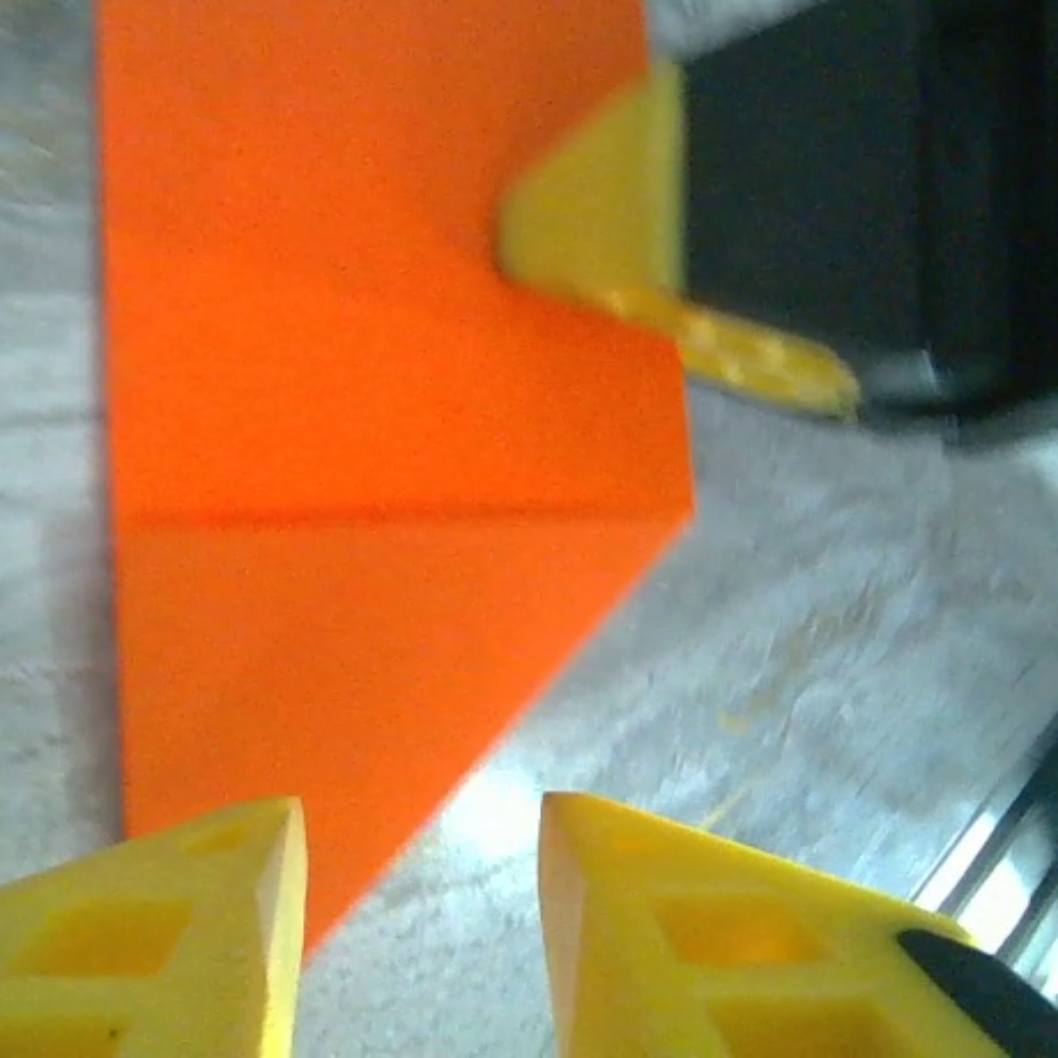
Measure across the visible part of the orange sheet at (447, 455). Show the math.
Real size ≈ 9.8 cm
Opposite edges: (106, 468), (688, 447)
Size in pixels = sqrt((688 - 106)^2 + (468 - 447)^2) = 582 px
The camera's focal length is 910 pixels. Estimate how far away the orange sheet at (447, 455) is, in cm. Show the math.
Distance = focal length * real size / size in pixels = 910 * 9.8 / 582 = 15.3 cm
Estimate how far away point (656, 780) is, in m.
0.21
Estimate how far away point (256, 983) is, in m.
0.07
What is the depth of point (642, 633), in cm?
21.2
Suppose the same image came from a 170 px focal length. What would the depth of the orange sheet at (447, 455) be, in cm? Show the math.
Distance = focal length * real size / size in pixels = 170 * 9.8 / 582 = 2.9 cm
